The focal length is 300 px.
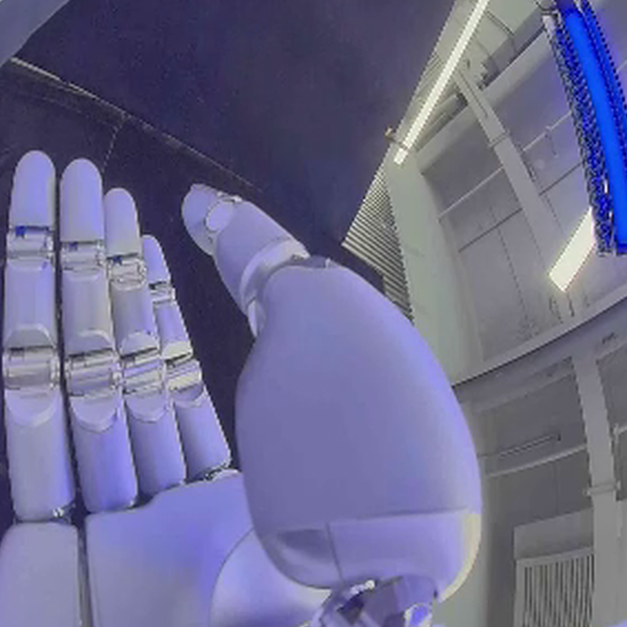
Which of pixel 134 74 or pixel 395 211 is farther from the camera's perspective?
pixel 395 211

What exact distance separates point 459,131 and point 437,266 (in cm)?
139.9

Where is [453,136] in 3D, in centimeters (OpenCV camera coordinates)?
(160.1, -150.2, 296.5)

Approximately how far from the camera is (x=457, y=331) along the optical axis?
2462mm

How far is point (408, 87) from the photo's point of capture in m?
0.99

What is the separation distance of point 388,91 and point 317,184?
1.266 ft

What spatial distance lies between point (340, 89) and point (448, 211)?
8.370ft

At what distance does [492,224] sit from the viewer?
2723mm

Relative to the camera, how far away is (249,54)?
2.413 feet

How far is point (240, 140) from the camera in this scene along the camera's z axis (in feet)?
2.84

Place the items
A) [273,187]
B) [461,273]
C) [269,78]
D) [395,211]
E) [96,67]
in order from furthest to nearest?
1. [461,273]
2. [395,211]
3. [273,187]
4. [269,78]
5. [96,67]

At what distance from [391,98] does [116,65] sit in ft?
3.02

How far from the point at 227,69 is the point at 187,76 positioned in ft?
0.39

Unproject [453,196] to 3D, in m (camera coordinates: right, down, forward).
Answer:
(1.542, -0.976, 3.035)

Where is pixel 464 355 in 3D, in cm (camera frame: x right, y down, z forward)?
(129.6, 28.6, 244.8)

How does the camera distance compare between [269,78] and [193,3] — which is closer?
[193,3]

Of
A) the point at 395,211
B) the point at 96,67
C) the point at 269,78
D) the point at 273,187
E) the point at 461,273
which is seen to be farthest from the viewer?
the point at 461,273

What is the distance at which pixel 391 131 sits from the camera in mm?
1062

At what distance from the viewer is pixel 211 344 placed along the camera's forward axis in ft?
2.46

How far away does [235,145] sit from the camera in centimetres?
86.7

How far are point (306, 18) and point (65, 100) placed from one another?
744mm

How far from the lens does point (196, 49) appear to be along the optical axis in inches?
26.31

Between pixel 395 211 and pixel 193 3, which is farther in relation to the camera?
pixel 395 211
